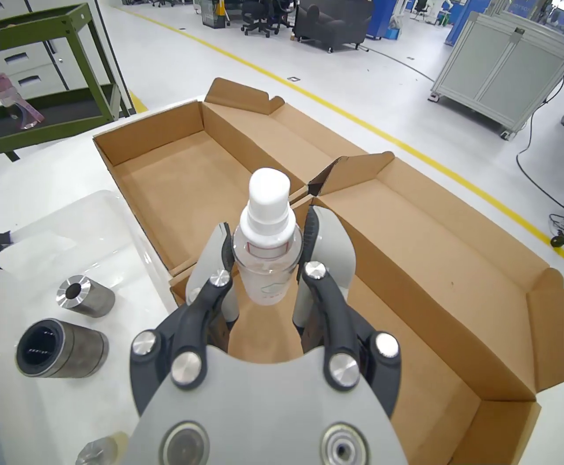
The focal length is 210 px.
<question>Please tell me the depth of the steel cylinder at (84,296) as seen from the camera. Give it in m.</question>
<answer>Roughly 0.219 meters</answer>
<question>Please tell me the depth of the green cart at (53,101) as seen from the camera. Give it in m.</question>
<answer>Roughly 0.878 meters</answer>
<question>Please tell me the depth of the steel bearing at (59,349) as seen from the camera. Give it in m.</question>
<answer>Roughly 0.173 meters</answer>
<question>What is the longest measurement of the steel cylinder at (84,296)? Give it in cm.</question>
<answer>Roughly 6.0 centimeters</answer>
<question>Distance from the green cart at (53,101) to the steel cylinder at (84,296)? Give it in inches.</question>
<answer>Roughly 47.9 inches</answer>
